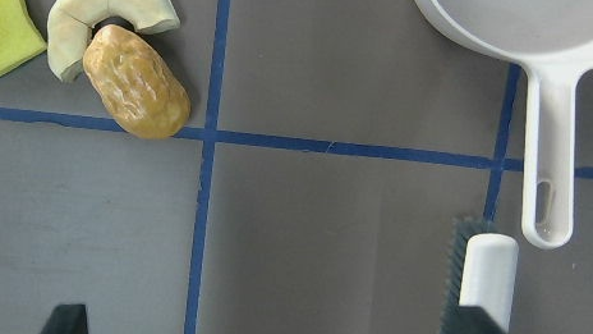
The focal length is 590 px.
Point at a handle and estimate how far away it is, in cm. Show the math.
Pixel: (551, 86)
Opposite edges: (547, 248), (553, 68)
Size in the image = sqrt((553 - 547)^2 + (248 - 68)^2) = 180 px
Real size: about 12.6 cm
Depth = focal length * real size / size in the image = 590 * 12.6 / 180 = 41.3 cm
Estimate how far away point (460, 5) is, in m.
0.471
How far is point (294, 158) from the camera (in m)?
0.487
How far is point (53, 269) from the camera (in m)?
0.495
